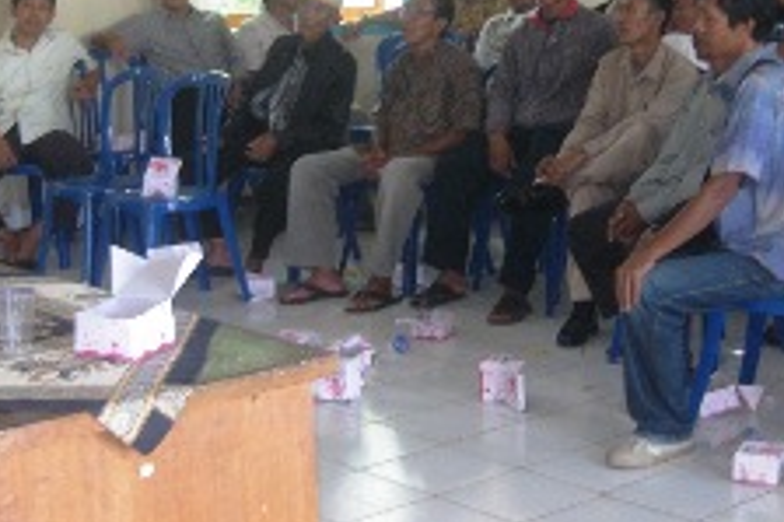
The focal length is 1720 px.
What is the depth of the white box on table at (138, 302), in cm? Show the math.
Opposite edges: (75, 352), (199, 245)
Real size ~ 23.3 cm
Size in pixels = sqrt((199 - 75)**2 + (352 - 245)**2) = 164 px
Distance = focal length * real size / size in pixels = 1720 * 23.3 / 164 = 244.4 cm
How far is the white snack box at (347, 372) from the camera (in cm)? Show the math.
Opposite edges: (361, 334), (332, 402)
Real size ~ 20.2 cm
Size in pixels = sqrt((361 - 332)**2 + (402 - 334)**2) = 74 px
Distance = focal length * real size / size in pixels = 1720 * 20.2 / 74 = 469.5 cm
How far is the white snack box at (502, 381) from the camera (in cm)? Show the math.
Opposite edges: (502, 357), (502, 405)
Real size ~ 13.1 cm
Size in pixels = 405 - 357 = 48 px
Distance = focal length * real size / size in pixels = 1720 * 13.1 / 48 = 469.4 cm
